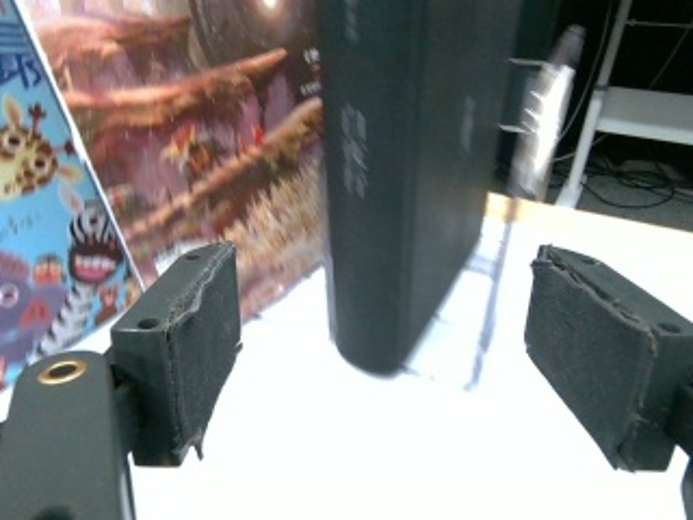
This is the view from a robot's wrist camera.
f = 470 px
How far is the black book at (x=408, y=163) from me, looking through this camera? 184mm
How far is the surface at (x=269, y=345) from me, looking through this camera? 266mm
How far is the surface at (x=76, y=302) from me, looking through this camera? 266mm
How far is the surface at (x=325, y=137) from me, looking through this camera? 191mm
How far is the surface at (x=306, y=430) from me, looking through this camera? 222mm
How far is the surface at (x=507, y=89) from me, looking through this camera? 278mm
